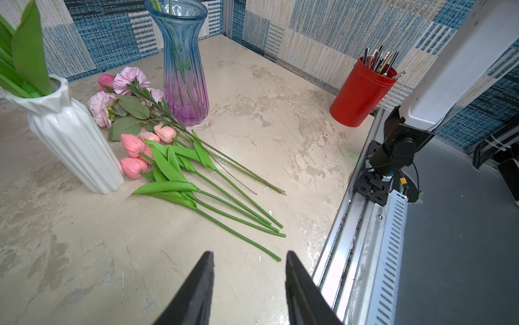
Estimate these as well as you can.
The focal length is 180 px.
### Would a move to the left bring the gripper in line with the soft pink rose seen at (130, 72)? Answer yes or no.
yes

### Which way and how far, horizontally and vertically, to line the fingers up with the white vase? I need it in centimeters.
Aiming the tool tip at the white vase without moving forward requires 22.1 centimeters to the left and 2.5 centimeters up.

### What forward distance along the tool axis separates the fingertips from the white vase? I need it in centimeters.
The forward distance from the fingertips along the gripper's pointing direction to the white vase is 14.4 centimeters.

### How far above or below the gripper's pointing line is the soft pink rose seen at (130, 72) in the wrist camera image? I need it in centimeters.
On the wrist cam picture, the soft pink rose seen at (130, 72) is away from where the fingers aim, vertically, by 6.4 centimeters up.

### How far should I advance the hand so its fingertips are level with the soft pink rose seen at (130, 72)? I need it in centimeters.
Depth-wise, along the approach, the soft pink rose seen at (130, 72) lies in front of the fingers by 35.5 centimeters.

